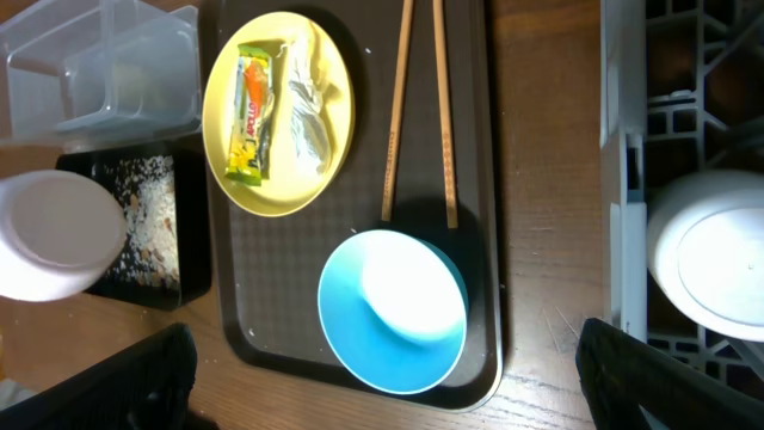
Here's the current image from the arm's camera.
### Can the camera see the white cup right now?
yes

### Give the pixel coordinates of a scale.
scale not found

